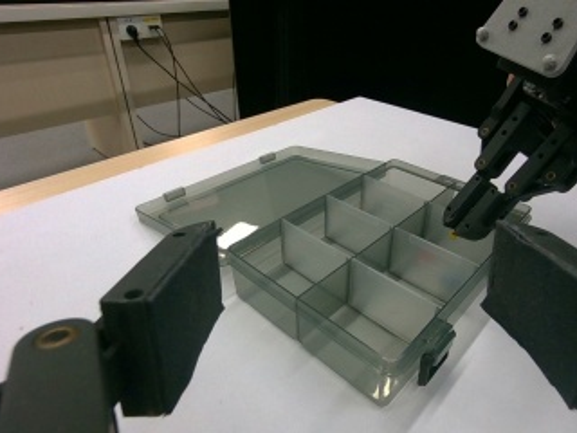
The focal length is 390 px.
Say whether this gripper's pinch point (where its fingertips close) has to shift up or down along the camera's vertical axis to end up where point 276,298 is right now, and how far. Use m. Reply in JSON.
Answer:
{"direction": "down", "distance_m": 0.040}

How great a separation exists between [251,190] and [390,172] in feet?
0.462

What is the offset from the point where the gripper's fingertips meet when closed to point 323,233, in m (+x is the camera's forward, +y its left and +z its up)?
(0.216, -0.010, -0.007)

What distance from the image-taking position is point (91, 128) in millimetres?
2069

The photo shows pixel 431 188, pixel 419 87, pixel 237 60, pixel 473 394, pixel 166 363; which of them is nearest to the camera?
pixel 166 363

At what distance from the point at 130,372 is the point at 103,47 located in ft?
5.646

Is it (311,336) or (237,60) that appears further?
(237,60)

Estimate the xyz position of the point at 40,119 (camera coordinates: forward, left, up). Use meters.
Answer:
(1.509, 0.900, 0.352)

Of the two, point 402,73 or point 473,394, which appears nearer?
point 473,394

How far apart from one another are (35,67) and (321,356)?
5.287 ft

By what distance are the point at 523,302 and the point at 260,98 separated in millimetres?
1527

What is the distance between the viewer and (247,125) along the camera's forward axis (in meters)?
0.617

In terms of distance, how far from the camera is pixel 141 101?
1689 mm

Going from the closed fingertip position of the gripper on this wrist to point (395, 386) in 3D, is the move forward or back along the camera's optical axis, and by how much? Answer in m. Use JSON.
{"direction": "forward", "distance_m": 0.083}

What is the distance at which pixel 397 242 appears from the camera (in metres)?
0.271

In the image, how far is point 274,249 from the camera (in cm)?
29.0

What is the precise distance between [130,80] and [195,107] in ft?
1.734

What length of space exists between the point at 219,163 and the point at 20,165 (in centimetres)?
199.1

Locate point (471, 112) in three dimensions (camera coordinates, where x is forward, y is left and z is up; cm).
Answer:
(94.0, -45.9, 26.0)

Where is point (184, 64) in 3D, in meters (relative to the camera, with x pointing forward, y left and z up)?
(1.732, 0.442, 0.658)

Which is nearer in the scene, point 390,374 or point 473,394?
point 390,374

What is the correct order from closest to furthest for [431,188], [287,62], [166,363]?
[166,363] < [431,188] < [287,62]

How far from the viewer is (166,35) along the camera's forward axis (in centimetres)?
163.7

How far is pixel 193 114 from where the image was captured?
2.185m

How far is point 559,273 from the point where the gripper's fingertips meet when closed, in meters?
0.053

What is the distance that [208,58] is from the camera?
1.782 metres

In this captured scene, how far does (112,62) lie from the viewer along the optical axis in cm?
155.3
